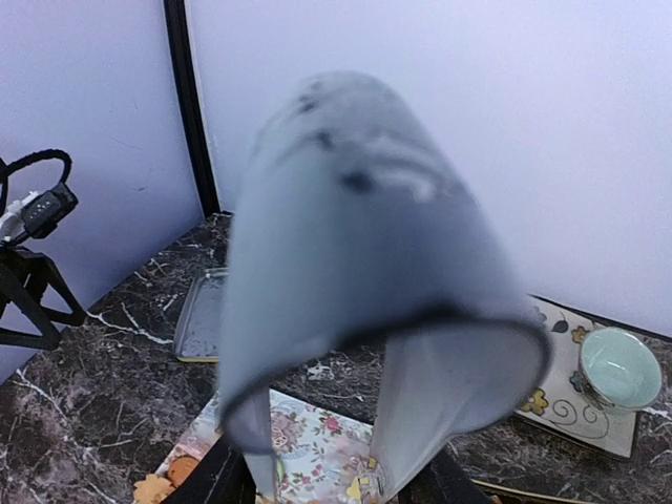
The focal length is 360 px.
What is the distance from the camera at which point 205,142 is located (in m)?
0.704

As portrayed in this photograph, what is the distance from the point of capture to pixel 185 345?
453 millimetres

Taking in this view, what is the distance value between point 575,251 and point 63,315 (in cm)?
66.1

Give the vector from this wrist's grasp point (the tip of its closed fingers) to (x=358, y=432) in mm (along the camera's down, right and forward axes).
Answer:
(135, 33, 249)

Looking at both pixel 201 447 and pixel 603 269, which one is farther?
pixel 603 269

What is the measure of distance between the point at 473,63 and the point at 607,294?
1.321ft

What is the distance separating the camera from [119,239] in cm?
59.9

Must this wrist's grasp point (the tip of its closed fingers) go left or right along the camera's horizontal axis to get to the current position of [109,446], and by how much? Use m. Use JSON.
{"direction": "left", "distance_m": 0.253}

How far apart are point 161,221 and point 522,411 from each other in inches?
27.53

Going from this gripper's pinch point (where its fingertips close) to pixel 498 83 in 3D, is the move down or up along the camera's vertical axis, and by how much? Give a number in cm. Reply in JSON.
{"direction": "up", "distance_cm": 26.9}

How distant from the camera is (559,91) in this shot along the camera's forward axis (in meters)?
0.353

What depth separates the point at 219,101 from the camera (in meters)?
0.630

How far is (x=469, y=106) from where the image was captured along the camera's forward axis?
0.426 meters

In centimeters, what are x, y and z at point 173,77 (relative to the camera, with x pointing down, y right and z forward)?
(-34.6, -30.1, 60.9)

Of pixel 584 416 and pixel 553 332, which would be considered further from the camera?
pixel 553 332

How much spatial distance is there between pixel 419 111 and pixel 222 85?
373mm

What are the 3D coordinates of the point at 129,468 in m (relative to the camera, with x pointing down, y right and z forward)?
(0.053, -0.048, 0.068)

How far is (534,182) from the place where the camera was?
0.433 meters

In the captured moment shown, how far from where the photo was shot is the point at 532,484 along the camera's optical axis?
6.2cm

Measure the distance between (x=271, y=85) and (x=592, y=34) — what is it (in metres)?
0.490

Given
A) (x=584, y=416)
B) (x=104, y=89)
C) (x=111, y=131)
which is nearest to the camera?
(x=584, y=416)

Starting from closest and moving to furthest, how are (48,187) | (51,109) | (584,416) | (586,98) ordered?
(584,416) → (586,98) → (51,109) → (48,187)

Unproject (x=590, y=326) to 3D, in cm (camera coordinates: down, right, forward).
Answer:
(10.6, 38.2, 41.7)

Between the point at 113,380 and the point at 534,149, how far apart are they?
0.640 m

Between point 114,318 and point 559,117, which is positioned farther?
point 114,318

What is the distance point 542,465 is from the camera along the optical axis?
0.199 ft

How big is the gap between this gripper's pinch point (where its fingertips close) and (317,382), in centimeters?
33.0
